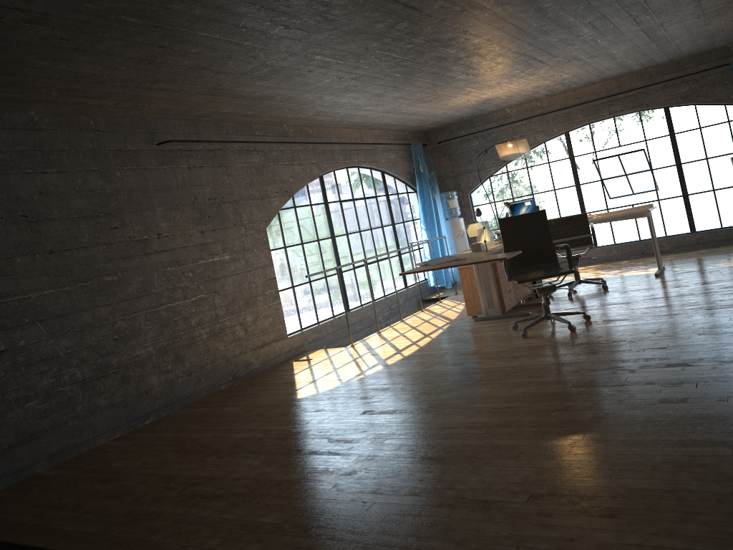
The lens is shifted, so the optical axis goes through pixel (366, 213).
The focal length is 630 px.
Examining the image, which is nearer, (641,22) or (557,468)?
(557,468)

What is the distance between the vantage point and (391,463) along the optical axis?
3142 mm

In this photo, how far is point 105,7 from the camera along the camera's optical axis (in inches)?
125

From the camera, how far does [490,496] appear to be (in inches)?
101

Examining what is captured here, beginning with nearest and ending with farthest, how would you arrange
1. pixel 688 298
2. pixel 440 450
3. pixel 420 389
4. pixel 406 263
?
1. pixel 440 450
2. pixel 420 389
3. pixel 688 298
4. pixel 406 263

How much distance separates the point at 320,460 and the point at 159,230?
2.86 m

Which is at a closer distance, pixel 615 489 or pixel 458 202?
pixel 615 489

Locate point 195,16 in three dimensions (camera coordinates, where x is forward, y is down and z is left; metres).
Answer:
(3.52, -1.10, 0.95)

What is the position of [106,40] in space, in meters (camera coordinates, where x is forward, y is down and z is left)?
(3.60, -0.98, 1.48)

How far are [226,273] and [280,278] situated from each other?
3101 cm

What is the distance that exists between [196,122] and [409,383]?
10.6ft

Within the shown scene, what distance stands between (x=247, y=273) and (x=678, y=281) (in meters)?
4.36

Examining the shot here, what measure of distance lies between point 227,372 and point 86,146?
2.36m

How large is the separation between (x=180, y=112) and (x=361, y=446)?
3469 millimetres

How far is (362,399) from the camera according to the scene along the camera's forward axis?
443cm

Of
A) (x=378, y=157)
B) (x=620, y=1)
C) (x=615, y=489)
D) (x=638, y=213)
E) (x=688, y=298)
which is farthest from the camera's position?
(x=378, y=157)

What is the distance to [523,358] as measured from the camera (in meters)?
4.65

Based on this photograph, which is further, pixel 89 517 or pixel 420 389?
pixel 420 389

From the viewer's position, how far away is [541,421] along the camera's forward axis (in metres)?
3.30

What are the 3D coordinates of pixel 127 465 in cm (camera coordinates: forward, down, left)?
(401, 160, 151)

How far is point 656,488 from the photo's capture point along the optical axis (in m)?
2.36

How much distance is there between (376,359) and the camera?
5.65 metres

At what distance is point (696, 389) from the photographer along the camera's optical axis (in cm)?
330
